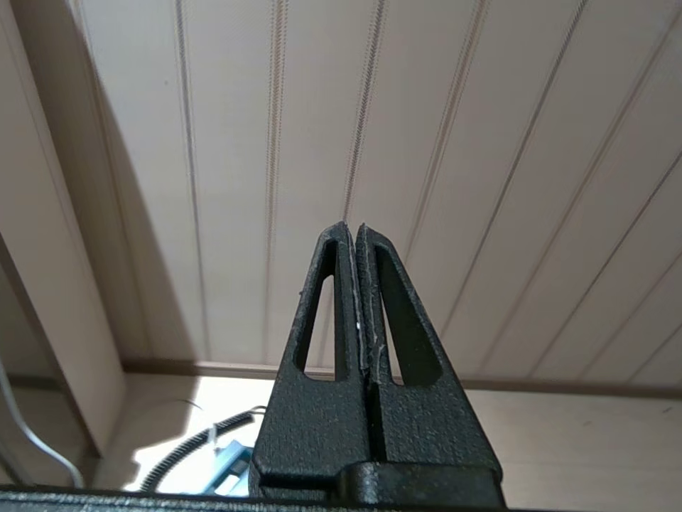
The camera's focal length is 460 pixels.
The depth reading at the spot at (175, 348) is 758 millimeters.
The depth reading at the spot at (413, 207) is 540 millimeters.
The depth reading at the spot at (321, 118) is 476 millimeters.
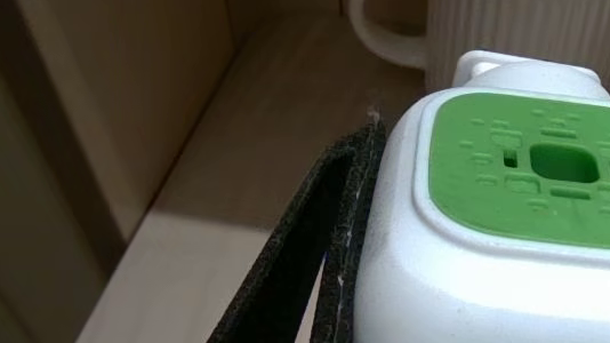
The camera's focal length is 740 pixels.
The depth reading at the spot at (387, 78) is 359 millimeters.
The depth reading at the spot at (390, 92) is 352 millimeters.
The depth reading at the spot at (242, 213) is 310 millimeters.
